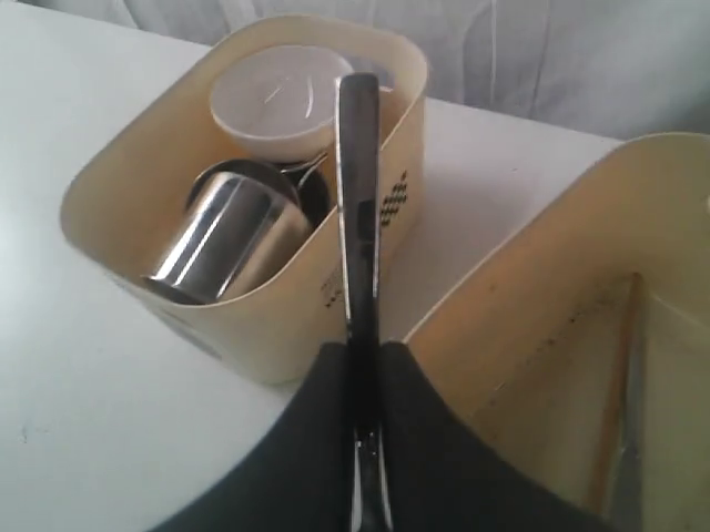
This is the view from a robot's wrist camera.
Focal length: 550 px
Between pixel (405, 389) and pixel (171, 402), the one that lies farther from the camera is pixel (171, 402).
Between pixel (166, 23) and pixel (434, 326), the one that lies farther from the camera is pixel (166, 23).
Between pixel (52, 116) and pixel (318, 65), the one that lies farther from the camera is pixel (52, 116).
Taking depth into account, pixel (434, 326) and pixel (21, 235) are 47.1 centimeters apart.
From where the picture was taken, pixel (21, 235) is about 55.5 centimeters away.
